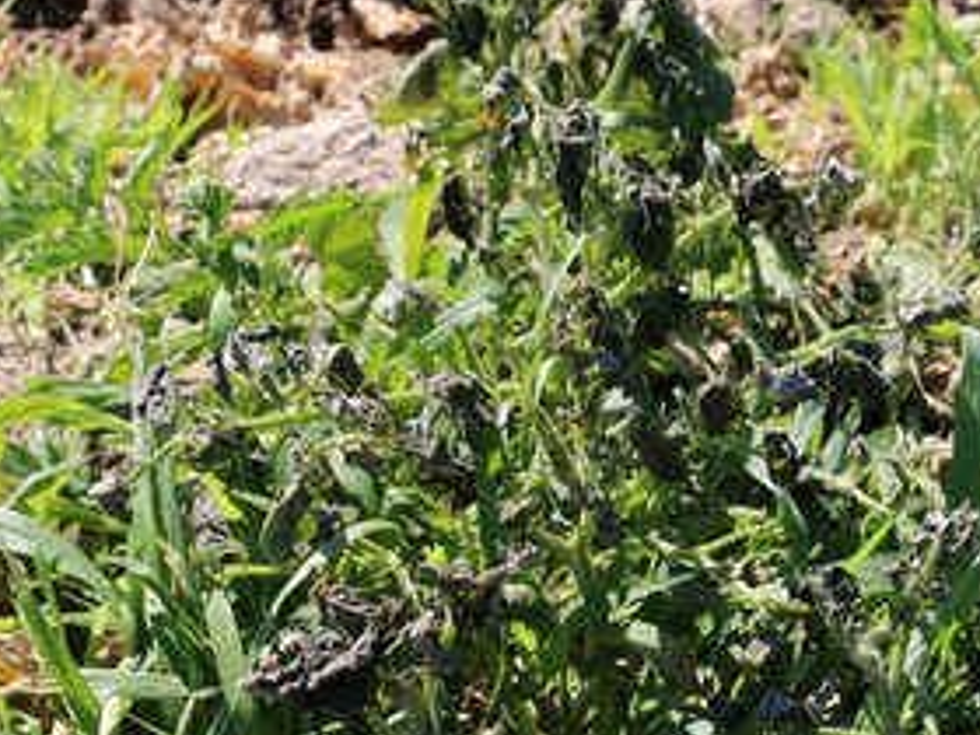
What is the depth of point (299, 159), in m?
3.581
